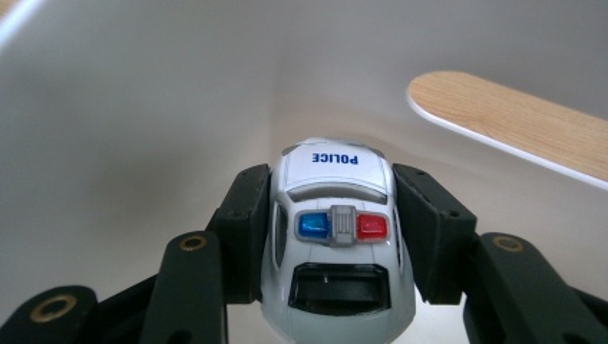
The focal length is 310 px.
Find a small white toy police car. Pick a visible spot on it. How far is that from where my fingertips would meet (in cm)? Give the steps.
Where the fingertips would meet: pixel (328, 189), depth ≈ 11.2 cm
Small white toy police car: pixel (339, 283), depth ≈ 7.3 cm
Ahead = object depth - fingertip depth = 7.3 - 11.2 = -3.9 cm
Right of the fingertips ≈ 0.0 cm
Down from the fingertips ≈ 2.0 cm
Total distance = sqrt(ahead^2 + right^2 + down^2) = sqrt((-3.9)^2 + 0.0^2 + 2.0^2) = 4.4 cm
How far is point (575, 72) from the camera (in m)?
0.191
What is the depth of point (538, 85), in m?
0.190
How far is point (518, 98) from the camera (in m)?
0.189
